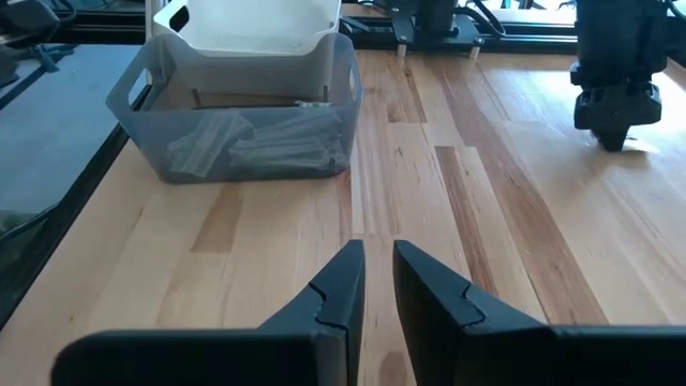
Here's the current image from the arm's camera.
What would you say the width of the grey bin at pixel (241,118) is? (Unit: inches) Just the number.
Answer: 7.4
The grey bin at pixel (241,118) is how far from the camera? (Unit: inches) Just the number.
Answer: 10.6
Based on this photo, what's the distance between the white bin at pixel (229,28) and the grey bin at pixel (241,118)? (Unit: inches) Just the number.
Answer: 10.6
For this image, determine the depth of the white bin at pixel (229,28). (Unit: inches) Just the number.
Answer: 18.4
